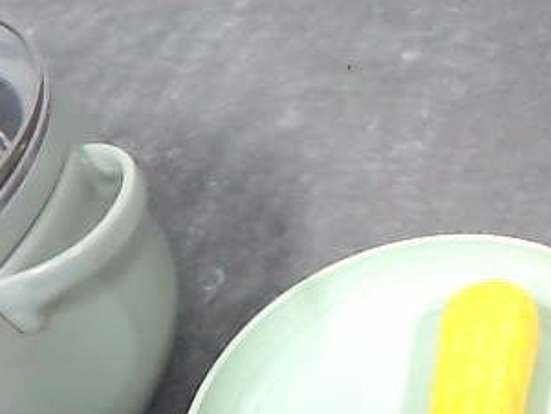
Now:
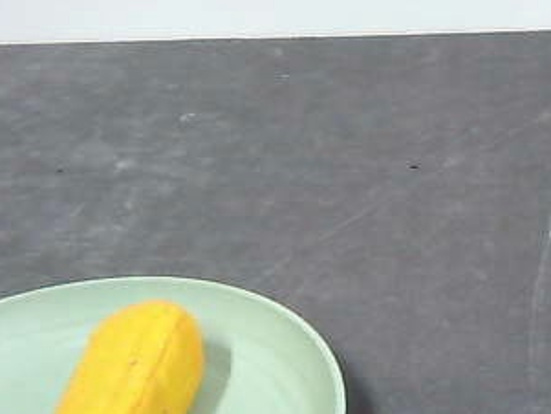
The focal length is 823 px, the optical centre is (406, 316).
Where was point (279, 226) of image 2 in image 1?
out of view
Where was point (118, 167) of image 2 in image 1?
[404, 59]
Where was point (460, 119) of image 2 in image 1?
out of view
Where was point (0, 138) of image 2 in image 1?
[284, 21]
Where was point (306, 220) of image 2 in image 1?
out of view
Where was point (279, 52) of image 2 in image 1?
out of view
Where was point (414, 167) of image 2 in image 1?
out of view
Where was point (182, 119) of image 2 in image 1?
out of view
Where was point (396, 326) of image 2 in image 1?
out of view
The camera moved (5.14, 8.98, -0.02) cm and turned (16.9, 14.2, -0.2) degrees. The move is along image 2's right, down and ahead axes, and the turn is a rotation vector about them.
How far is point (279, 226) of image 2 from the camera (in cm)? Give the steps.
Same point in image 1: out of view, so can't triangulate
Depth: about 45.3 cm
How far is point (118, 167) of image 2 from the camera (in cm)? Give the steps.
Same point in image 1: (404, 59)
Lens distortion: small
Corrected for the turn = (404, 59) rotated by (-16.9, -14.2, 0.2) degrees = (200, 307)
Parallax in y = 307 - 167 = 140 px
Pixels from centre = 307 - 316 = -9 px
Depth = (focal length * move down - pixels from centre * move ahead) / parallax = (823 * 8.98 - (-9) * (-0.02)) / 140 = (7390.54 - 0.18) / 140 = 7390.36 / 140 = 52.8 cm
